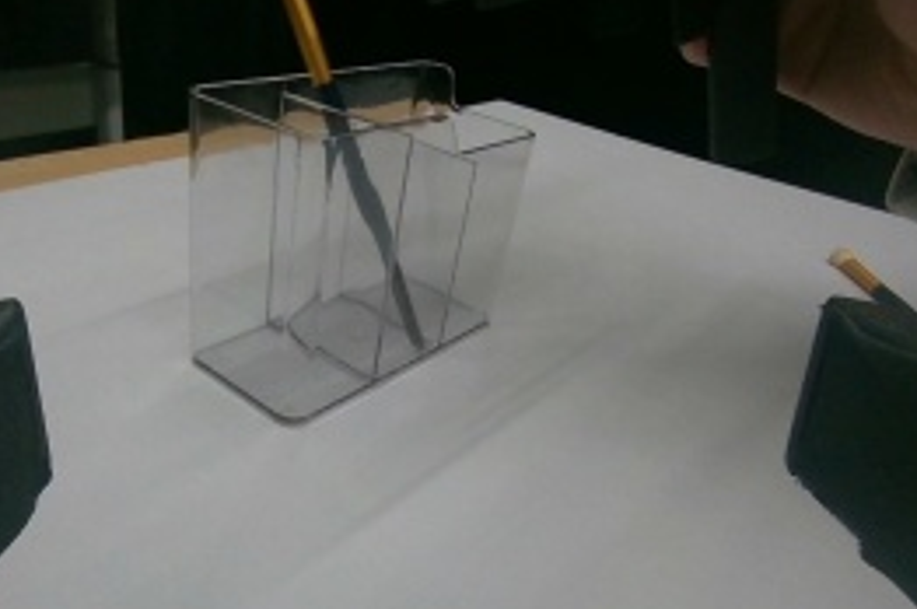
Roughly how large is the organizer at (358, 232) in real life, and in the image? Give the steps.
Actual size ≈ 12.8 cm
Edge pixels: (362, 68), (362, 390)
Size in the image = 390 − 68 = 322 px
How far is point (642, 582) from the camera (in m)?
0.221
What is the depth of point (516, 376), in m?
0.311
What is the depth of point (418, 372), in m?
0.306
